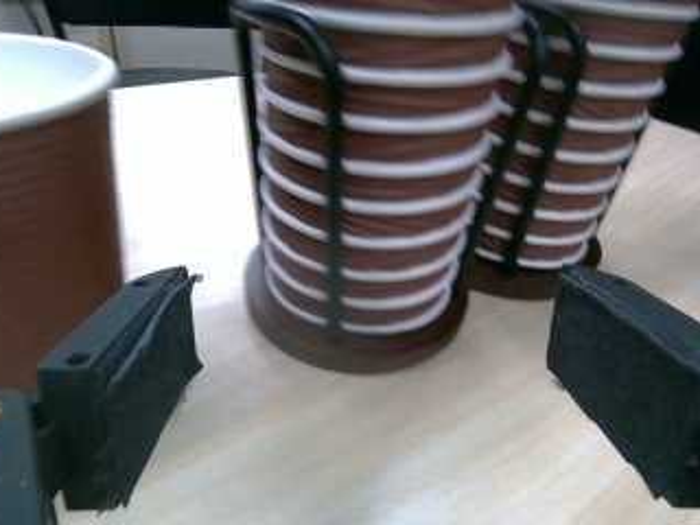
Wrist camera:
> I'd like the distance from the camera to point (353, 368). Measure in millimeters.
approx. 193 mm
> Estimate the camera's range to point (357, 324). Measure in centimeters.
approx. 19 cm
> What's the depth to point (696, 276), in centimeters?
approx. 28 cm
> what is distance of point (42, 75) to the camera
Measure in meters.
approx. 0.16 m
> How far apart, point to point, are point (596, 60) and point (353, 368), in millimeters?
approx. 154 mm
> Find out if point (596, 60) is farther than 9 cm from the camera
yes
